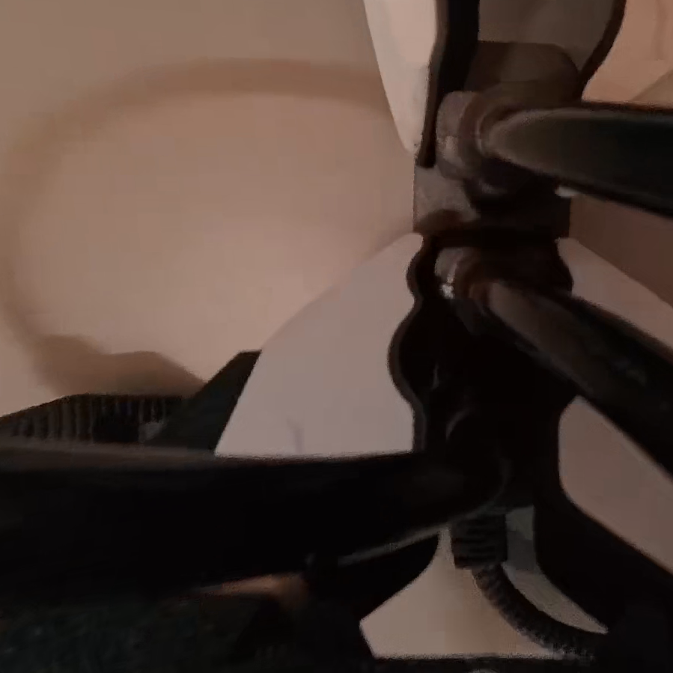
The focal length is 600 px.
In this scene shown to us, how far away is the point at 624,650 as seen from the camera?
0.053m

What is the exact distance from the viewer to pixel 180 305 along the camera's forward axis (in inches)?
7.35

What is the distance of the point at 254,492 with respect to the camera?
54 millimetres

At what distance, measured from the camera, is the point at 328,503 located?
0.203 feet

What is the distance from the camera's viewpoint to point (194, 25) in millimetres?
169

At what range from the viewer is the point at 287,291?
0.595 feet

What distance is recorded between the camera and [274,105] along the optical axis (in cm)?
17.0

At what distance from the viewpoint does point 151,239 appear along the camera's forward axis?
0.184 meters

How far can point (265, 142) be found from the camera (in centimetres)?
17.3
